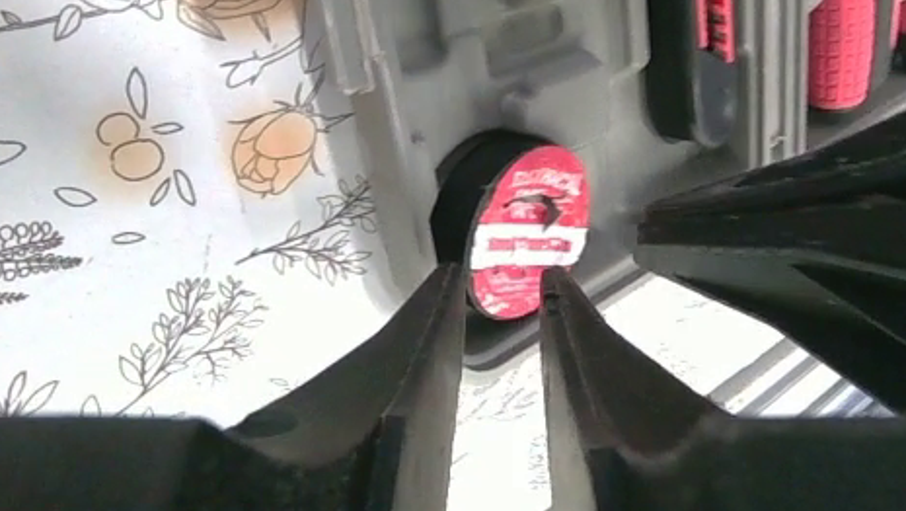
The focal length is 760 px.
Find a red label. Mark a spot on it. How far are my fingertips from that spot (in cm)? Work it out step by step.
Where the fingertips would meet: pixel (496, 280), depth ≈ 14.9 cm
Red label: pixel (536, 219), depth ≈ 17.7 cm
Ahead = object depth − fingertip depth = 17.7 − 14.9 = 2.8 cm
Right of the fingertips ≈ 0.9 cm
Down from the fingertips ≈ -1.1 cm
Distance = √(ahead² + right² + down²) = √(2.8² + 0.9² + (-1.1)²) = 3.1 cm
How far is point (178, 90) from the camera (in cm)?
13.8
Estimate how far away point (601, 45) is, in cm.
19.3
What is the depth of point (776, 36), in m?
0.217
